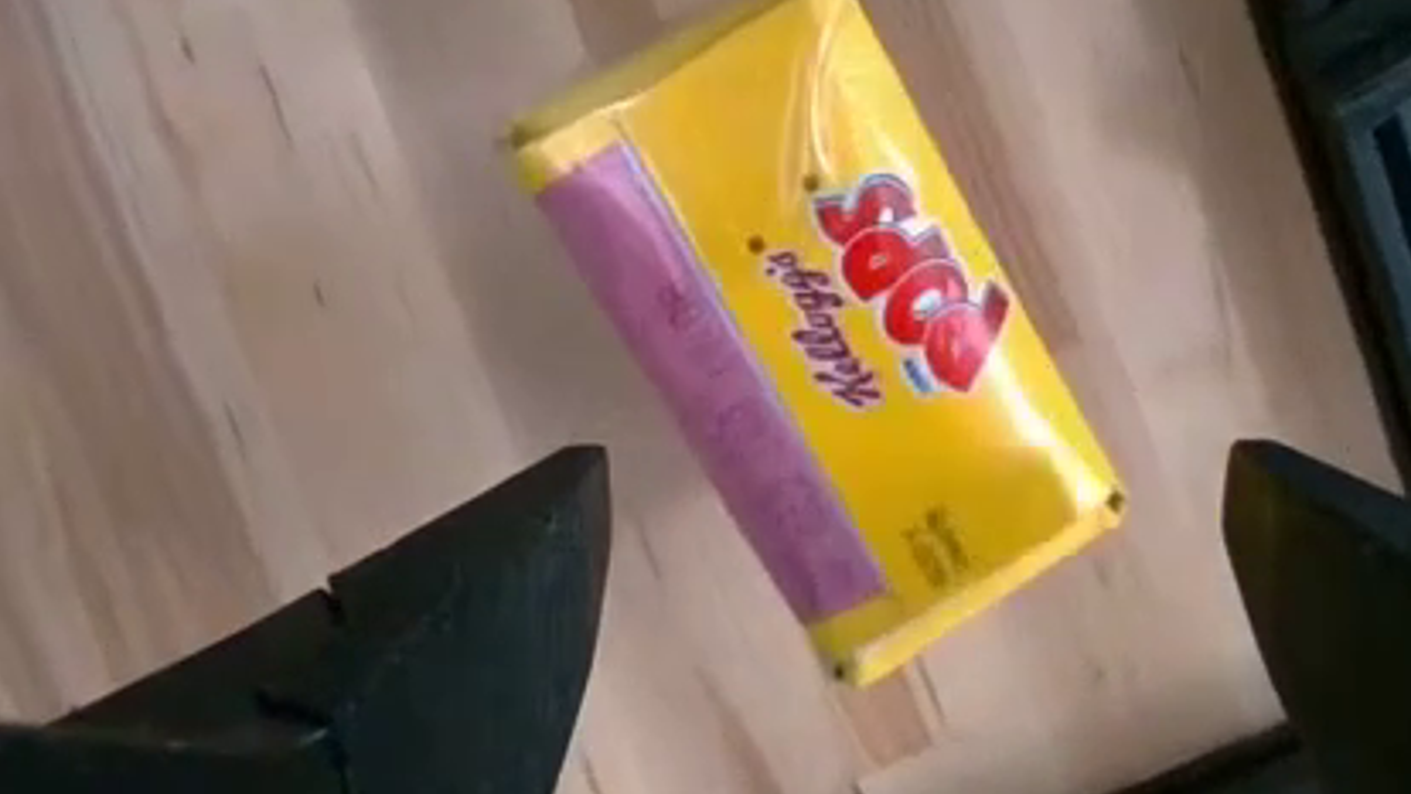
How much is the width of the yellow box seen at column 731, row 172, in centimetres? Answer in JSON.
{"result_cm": 3.8}

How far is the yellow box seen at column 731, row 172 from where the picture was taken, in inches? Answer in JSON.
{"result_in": 4.5}

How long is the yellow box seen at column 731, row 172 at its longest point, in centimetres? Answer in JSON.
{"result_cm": 6.9}

